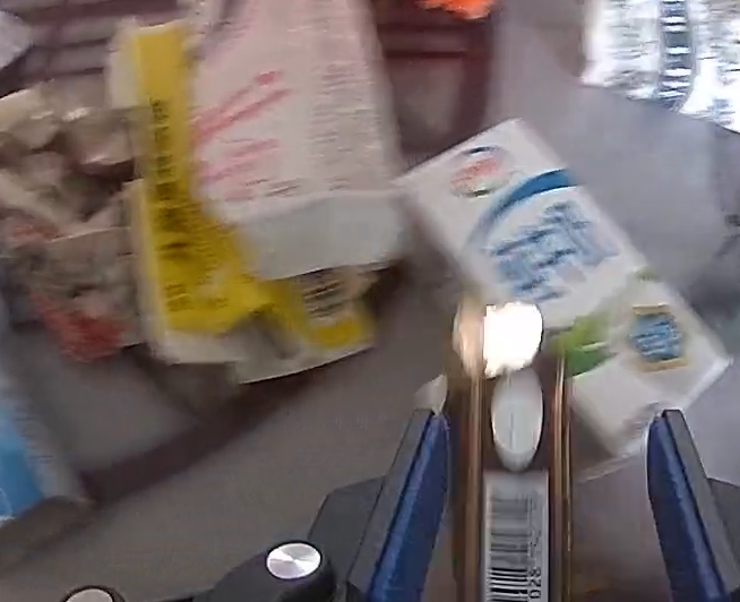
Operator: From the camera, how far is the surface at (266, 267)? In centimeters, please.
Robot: The camera is 17.7 cm from the surface at (266, 267).
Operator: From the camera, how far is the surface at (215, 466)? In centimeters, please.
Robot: The camera is 21.5 cm from the surface at (215, 466).
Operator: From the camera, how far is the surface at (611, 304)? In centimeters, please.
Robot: The camera is 20.1 cm from the surface at (611, 304).
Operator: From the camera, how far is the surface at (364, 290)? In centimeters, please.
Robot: The camera is 23.6 cm from the surface at (364, 290).
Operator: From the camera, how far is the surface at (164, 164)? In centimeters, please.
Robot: The camera is 19.6 cm from the surface at (164, 164).
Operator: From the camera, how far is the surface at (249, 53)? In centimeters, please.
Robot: The camera is 18.1 cm from the surface at (249, 53).
